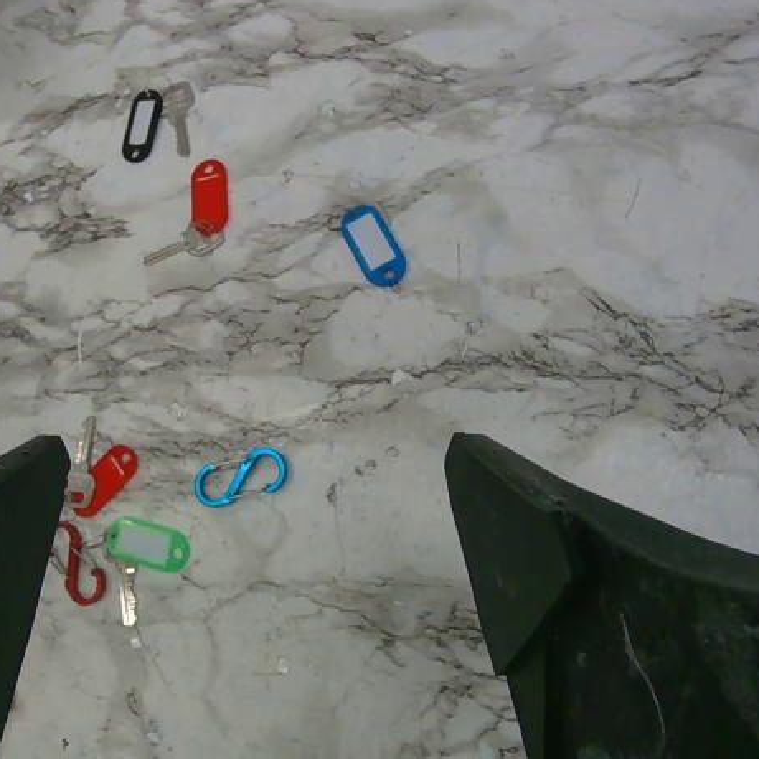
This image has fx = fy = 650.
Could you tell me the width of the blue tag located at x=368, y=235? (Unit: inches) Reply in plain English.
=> The blue tag located at x=368, y=235 is roughly 0.9 inches across.
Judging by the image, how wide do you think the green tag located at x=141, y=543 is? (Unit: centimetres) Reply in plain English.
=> Measured across, the green tag located at x=141, y=543 comes to 2.3 centimetres.
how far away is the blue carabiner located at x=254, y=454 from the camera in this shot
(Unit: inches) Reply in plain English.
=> The blue carabiner located at x=254, y=454 appears at a camera distance of 13.0 inches.
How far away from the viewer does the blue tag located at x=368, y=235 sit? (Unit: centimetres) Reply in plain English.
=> The z-distance from the camera to the blue tag located at x=368, y=235 is 33.9 centimetres.
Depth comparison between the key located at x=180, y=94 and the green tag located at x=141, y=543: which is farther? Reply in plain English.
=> Of the pair the key located at x=180, y=94 and the green tag located at x=141, y=543, the one farther out is the key.
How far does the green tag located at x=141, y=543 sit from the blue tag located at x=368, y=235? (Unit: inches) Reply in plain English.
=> Measured in 3D, the distance from the blue tag located at x=368, y=235 to the green tag located at x=141, y=543 is 8.0 inches.
